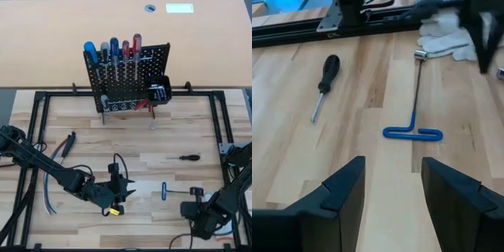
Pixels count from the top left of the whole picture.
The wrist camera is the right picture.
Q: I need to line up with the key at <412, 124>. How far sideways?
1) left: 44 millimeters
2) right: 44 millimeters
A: 2
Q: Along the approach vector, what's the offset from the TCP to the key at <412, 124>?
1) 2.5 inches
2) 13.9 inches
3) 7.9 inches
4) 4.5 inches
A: 3
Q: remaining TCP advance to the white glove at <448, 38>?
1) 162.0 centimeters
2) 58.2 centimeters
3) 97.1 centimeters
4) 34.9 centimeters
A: 4
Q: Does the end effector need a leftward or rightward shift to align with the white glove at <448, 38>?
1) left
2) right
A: 2
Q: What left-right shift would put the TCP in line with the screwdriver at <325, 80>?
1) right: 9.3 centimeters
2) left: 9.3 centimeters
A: 2
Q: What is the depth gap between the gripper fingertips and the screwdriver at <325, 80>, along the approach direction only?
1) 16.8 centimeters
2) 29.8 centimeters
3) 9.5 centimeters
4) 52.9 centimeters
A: 2
